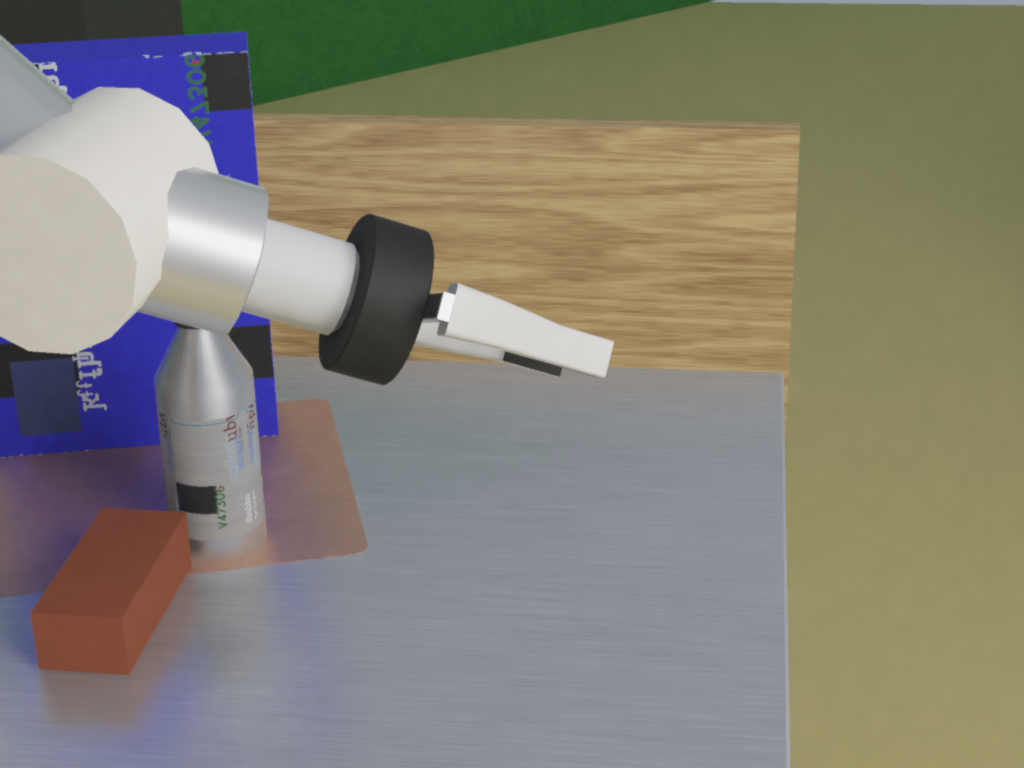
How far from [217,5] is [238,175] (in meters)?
3.419

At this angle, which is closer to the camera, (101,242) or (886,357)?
(101,242)

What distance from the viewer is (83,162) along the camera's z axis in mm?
754

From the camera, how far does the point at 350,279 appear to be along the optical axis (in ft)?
2.699

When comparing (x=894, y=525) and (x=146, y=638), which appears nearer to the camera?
(x=146, y=638)

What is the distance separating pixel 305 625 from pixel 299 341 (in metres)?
0.628

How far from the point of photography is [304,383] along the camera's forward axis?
1463mm

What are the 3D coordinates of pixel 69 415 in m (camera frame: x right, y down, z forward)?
(-0.315, 0.022, 1.353)

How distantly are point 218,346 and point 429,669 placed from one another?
0.798ft

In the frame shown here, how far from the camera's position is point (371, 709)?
107.3cm

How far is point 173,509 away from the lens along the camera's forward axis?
122.0cm

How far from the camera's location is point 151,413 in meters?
1.361

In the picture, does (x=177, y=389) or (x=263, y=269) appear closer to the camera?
(x=263, y=269)

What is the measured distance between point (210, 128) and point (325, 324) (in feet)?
1.600

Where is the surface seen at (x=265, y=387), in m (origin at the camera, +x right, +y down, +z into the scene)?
(-0.177, 0.003, 1.365)

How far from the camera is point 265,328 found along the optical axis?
134.5cm

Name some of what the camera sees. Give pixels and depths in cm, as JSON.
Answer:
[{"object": "bottle", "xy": [211, 443], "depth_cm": 118.8}]

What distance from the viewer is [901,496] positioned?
2872 mm
